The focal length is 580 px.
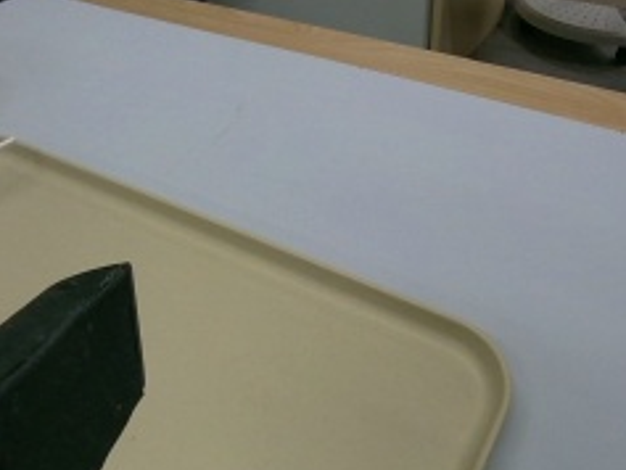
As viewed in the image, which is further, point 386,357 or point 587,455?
point 386,357

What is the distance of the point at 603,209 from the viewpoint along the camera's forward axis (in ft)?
1.046

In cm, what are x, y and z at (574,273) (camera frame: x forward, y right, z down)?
(28.4, 13.3, 2.0)

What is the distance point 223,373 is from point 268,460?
0.153 feet

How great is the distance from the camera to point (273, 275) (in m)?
0.292

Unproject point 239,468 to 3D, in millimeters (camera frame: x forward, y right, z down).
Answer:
(218, -28, 89)

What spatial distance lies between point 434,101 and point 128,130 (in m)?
0.218

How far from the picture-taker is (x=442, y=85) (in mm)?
466

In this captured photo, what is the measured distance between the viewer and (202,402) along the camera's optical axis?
0.790 feet

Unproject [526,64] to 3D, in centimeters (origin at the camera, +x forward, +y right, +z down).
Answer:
(167.8, 63.6, -50.4)

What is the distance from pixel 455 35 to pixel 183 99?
1.324 metres

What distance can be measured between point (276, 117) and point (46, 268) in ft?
0.605

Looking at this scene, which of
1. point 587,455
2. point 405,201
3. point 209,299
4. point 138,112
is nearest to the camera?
point 587,455

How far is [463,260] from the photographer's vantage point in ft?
0.971

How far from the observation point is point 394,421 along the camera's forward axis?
0.748 feet

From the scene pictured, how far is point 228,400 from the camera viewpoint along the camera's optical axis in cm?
24.1

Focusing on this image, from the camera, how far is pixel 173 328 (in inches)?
10.69

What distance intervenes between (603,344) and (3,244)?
0.312 m

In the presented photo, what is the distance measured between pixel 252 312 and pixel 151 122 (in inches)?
7.92

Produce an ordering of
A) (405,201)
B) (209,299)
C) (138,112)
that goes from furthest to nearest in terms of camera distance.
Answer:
(138,112), (405,201), (209,299)

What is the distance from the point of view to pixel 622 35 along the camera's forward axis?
1613 mm

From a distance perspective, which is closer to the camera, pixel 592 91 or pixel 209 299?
pixel 209 299

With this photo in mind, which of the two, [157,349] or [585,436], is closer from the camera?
[585,436]
